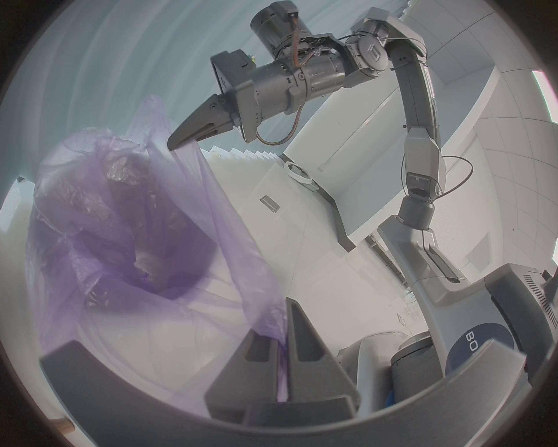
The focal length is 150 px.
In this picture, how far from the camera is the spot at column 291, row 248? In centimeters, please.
71.6cm
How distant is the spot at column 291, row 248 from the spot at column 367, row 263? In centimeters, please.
105.0cm
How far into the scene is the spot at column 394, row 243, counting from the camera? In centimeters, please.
27.0cm
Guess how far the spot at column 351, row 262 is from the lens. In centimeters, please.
107.7cm
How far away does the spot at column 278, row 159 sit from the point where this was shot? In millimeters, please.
1835mm
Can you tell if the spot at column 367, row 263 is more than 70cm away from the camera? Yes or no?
Yes
